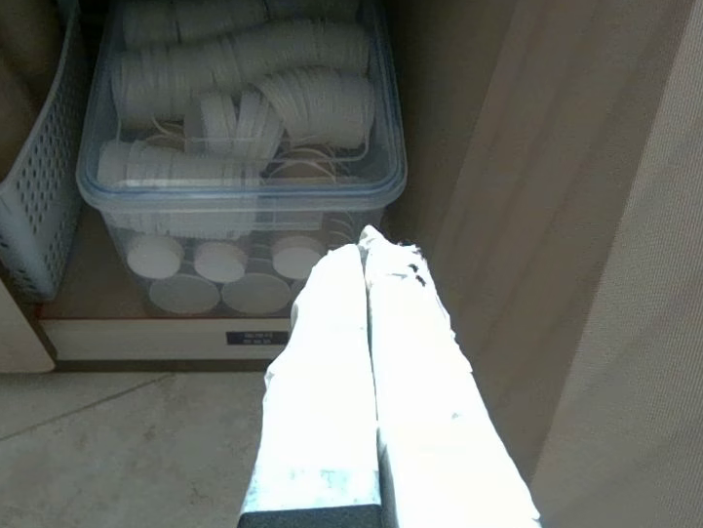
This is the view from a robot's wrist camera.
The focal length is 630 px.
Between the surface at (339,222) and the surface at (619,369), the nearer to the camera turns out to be the surface at (619,369).
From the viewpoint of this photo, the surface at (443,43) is 55.5 centimeters away.
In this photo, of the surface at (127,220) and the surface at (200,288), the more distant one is the surface at (200,288).
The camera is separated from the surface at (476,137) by 47.3 centimeters.
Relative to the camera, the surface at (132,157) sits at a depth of 57.8 centimeters.
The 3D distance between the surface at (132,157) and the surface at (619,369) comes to 45.4 centimeters.
